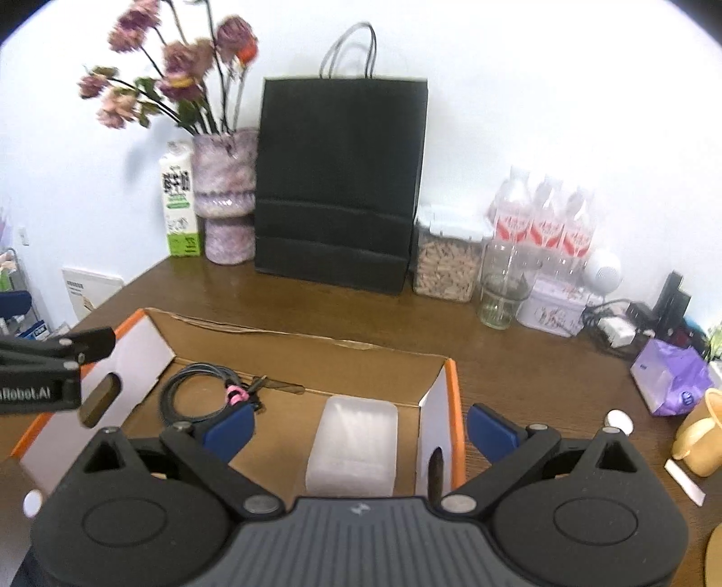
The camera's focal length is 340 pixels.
<question>Order the spot at pixel (82, 348) and the spot at pixel (167, 408) by distance to the camera: which is closest?
A: the spot at pixel (82, 348)
B: the spot at pixel (167, 408)</question>
<answer>A</answer>
<question>distance from the spot at pixel (590, 424) to the spot at pixel (255, 393)?
A: 15.0 inches
B: 9.9 inches</question>
<answer>A</answer>
<question>Nearer to camera: the cardboard box at (289, 348), or the spot at pixel (143, 251)?
A: the cardboard box at (289, 348)
B: the spot at pixel (143, 251)</question>
<answer>A</answer>
<question>I'd like the distance from the camera to the spot at pixel (255, 393).
A: 33.6 inches
B: 12.6 inches
C: 20.5 inches</question>
<answer>B</answer>
